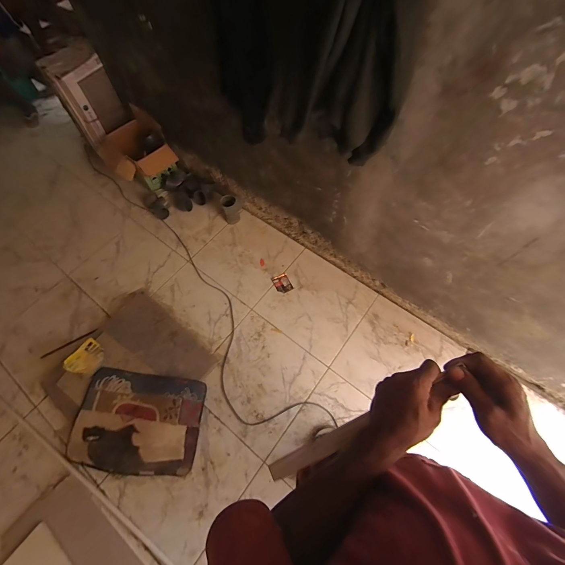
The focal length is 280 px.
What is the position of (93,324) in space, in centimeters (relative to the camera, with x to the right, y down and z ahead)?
(-102.6, 22.6, 150.4)

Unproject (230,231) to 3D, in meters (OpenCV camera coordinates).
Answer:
(-0.327, -0.320, 1.743)

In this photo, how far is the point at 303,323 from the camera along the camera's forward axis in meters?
1.488

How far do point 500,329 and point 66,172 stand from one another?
2.838 meters

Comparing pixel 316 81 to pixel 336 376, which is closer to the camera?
pixel 316 81

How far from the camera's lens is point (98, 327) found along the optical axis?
1489 millimetres

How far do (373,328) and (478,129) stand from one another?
101.1 cm

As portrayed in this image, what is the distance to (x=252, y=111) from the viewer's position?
1022mm

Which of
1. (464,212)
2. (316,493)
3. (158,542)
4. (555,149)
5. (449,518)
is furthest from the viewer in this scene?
(158,542)

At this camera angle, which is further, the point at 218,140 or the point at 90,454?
the point at 218,140

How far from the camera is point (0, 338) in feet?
4.910

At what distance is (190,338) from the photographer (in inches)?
56.97

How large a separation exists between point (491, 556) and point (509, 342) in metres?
1.275

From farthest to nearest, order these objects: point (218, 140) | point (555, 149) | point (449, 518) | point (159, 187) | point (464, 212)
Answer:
point (159, 187)
point (218, 140)
point (464, 212)
point (555, 149)
point (449, 518)

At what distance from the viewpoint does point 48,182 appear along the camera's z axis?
2.025 m

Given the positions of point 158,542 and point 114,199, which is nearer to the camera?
point 158,542

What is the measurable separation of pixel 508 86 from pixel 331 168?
56.2 centimetres

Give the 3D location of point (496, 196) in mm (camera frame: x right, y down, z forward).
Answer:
(596, -240, 774)

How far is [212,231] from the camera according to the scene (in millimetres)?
1751

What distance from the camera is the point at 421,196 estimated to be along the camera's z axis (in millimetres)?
910

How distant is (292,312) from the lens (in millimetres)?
1513

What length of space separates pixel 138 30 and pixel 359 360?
1828 millimetres

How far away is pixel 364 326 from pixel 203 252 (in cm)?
103.0
